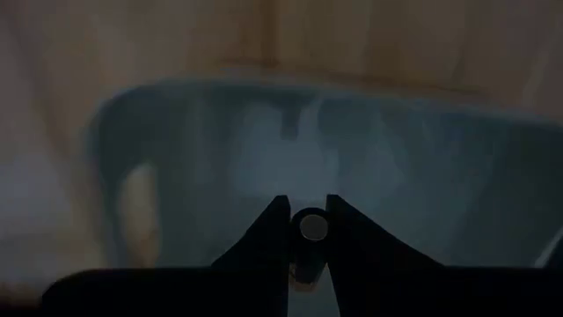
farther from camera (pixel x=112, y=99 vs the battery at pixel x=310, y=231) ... pixel x=112, y=99
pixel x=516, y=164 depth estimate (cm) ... 17.3
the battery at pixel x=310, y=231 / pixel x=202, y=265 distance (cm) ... 16.3
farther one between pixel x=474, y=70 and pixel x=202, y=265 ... pixel x=202, y=265
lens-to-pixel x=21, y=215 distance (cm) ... 19.4
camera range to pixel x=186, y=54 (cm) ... 14.7
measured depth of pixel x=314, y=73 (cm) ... 15.1
